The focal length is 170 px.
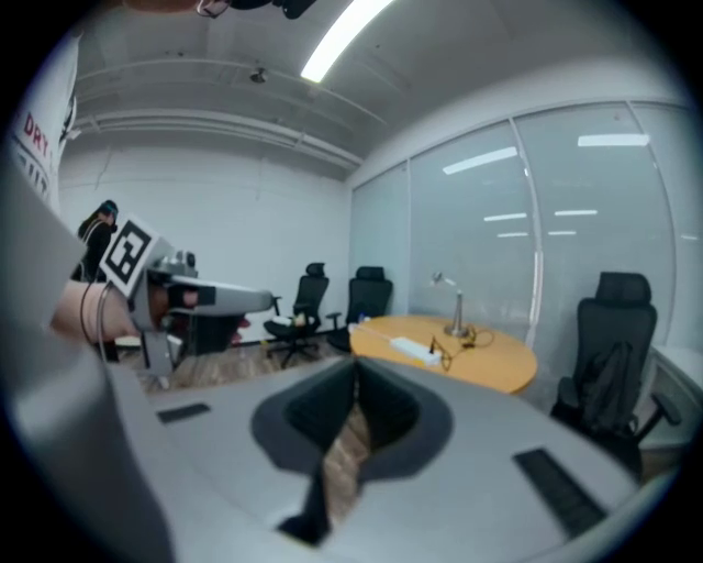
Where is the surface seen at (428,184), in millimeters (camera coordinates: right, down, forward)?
(717, -896, 1415)

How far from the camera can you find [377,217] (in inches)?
79.49

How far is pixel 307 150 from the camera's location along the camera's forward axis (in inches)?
74.20

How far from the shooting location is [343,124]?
77.93 inches

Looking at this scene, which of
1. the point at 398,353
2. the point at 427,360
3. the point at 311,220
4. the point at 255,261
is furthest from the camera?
the point at 311,220

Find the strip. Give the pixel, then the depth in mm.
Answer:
[414, 351], 635 mm

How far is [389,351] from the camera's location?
26.81 inches

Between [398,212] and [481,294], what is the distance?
46.65 inches

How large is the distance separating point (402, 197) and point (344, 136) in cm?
185.4

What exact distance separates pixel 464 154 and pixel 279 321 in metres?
2.476

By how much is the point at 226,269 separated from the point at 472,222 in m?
2.656

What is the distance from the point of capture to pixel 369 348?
0.707m

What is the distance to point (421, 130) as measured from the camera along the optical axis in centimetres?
141.6

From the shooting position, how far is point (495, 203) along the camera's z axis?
0.951 m

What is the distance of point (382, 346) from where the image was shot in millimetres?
721

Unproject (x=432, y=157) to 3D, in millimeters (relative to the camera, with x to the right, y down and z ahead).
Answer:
(769, -1183, 1359)

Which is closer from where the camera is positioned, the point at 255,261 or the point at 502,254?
the point at 502,254

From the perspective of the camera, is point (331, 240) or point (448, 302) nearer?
point (448, 302)
